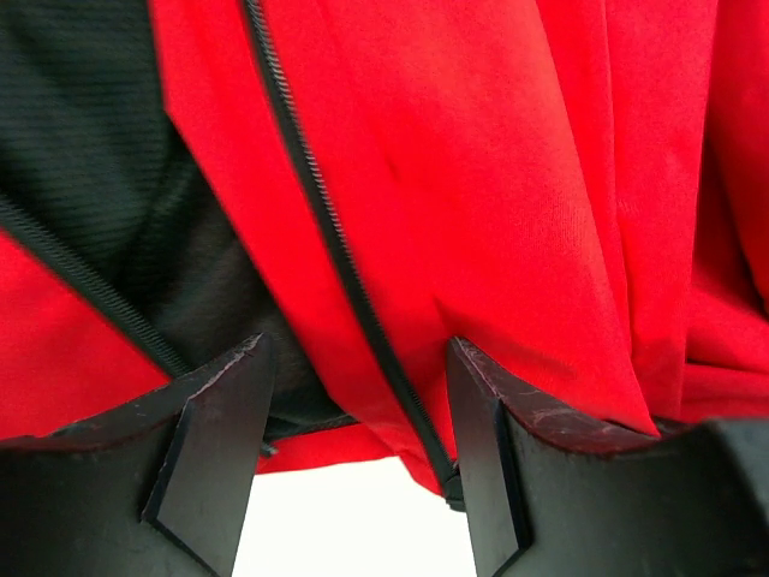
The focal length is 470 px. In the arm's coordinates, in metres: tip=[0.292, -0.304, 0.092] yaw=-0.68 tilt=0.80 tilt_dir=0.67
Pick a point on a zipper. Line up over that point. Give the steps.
Zipper: at (305, 165)
Spot straight below the gripper: (358, 346)
Gap right in the picture ≈ -0.017 m
Gap up in the picture ≈ 0.052 m
Picture right, in the arm's axes = (cos(yaw), sin(yaw)) = (cos(-0.68), sin(-0.68)) = (0.778, -0.629)
Picture up, in the arm's axes = (-sin(yaw), cos(yaw)) = (0.629, 0.778)
Move = gap right × picture right + gap up × picture up = -0.017 × (0.778, -0.629) + 0.052 × (0.629, 0.778) = (0.019, 0.051) m
Target = tip + move = (0.292, -0.304) + (0.019, 0.051) = (0.311, -0.253) m
Length of the move = √(0.019² + 0.051²) = 0.054 m
Lined up before moving (within 0.02 m)? 0.054 ≥ 0.02, so no
